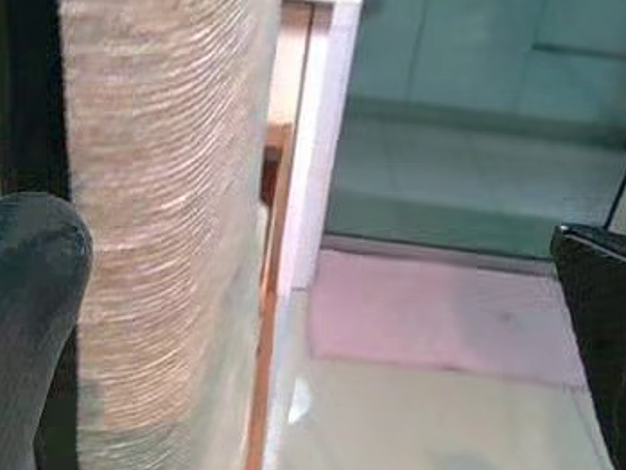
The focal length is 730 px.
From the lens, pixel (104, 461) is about 15.8 cm away.
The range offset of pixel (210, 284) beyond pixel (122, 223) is 3.9 cm.
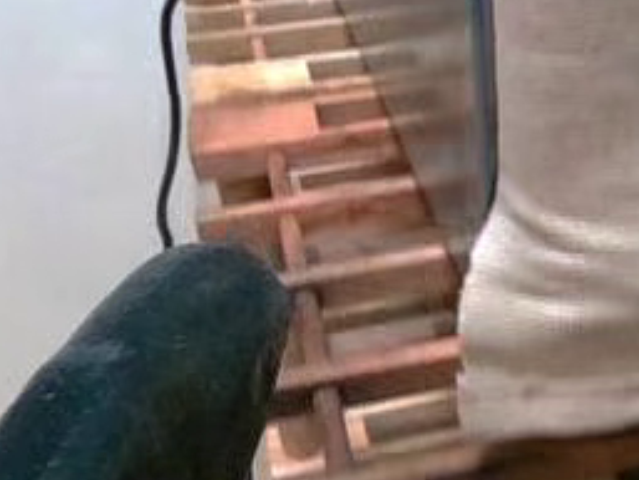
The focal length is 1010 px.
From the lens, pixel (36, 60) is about 67.5 cm away.
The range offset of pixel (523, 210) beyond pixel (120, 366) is 14.1 cm.
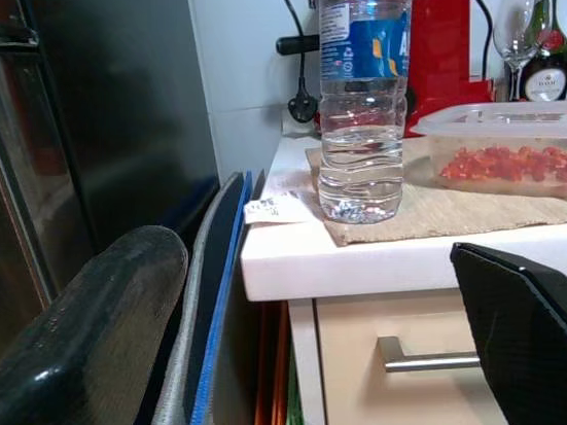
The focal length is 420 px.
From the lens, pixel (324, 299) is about 29.9 cm away.
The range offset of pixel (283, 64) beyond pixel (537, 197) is 43.6 cm.
